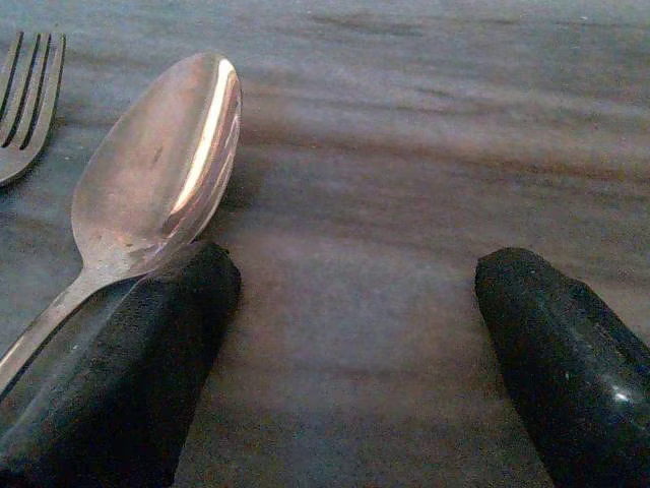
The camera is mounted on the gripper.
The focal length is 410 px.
Query: More than 130 millimeters between the camera and the surface at x=489, y=386?
Result: No
Query: camera to the surface at x=405, y=48 distance pls
Measure in mm. Just the number.
Result: 158
Query: Where along the depth axis is the surface at x=524, y=145, counting from the camera? Measure in mm. Just the number.
Result: 128
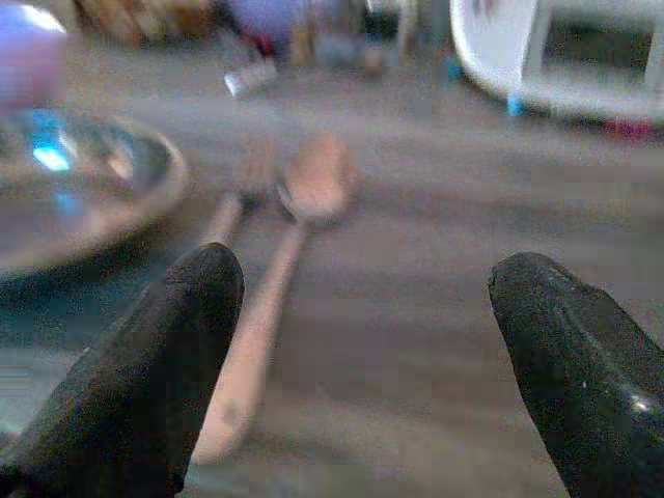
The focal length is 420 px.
Query: More than 300 millimeters between the camera and the surface at x=23, y=342?
Result: No
Query: camera to the surface at x=526, y=275 distance pls
Measure in mm. Just the number.
Result: 87
Query: Where along the depth axis is the surface at x=353, y=295, counting from the camera? Measure in mm. Just the number.
Result: 180
